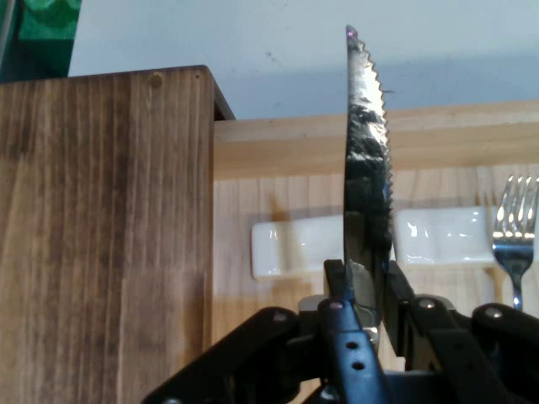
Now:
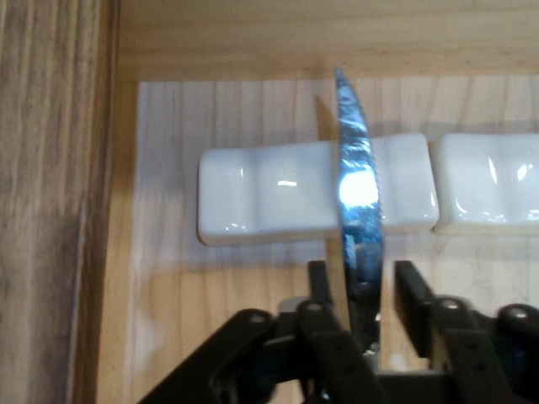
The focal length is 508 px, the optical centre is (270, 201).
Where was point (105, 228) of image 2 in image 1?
[213, 278]
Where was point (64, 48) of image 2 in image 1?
[191, 192]
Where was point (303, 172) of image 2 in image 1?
[314, 235]
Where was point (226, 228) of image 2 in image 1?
[269, 271]
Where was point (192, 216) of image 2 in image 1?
[247, 263]
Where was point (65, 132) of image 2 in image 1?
[194, 234]
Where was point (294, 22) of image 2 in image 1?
[304, 155]
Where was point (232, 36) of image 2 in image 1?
[269, 161]
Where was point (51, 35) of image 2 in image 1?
[185, 186]
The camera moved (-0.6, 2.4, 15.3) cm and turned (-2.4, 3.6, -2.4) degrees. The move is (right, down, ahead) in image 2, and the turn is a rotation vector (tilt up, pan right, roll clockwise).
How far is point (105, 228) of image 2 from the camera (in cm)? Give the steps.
Match in image 1: (213, 278)
Lens distortion: small
Corrected for the turn = (213, 278) rotated by (2.4, -3.6, 2.4) degrees = (178, 254)
Parallax in x = 178 - 105 = 73 px
Pixels from centre = 178 - 270 = -92 px
Depth = (focal length * move right - pixels from centre * move ahead) / parallax = (508 * (-0.6) - (-92) * 15.3) / 73 = (-304.8 - (-1407.6)) / 73 = 1102.8 / 73 = 15.1 cm
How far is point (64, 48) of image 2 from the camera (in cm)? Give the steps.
Match in image 1: (191, 192)
Lens distortion: small
Corrected for the turn = (191, 192) rotated by (2.4, -3.6, 2.4) degrees = (159, 166)
Parallax in y = 166 - 48 = 118 px
Pixels from centre = 166 - 201 = -35 px
Depth = (focal length * move down - pixels from centre * move ahead) / parallax = (508 * 2.4 - (-35) * 15.3) / 118 = (1219.2 - (-535.5)) / 118 = 1754.7 / 118 = 14.9 cm
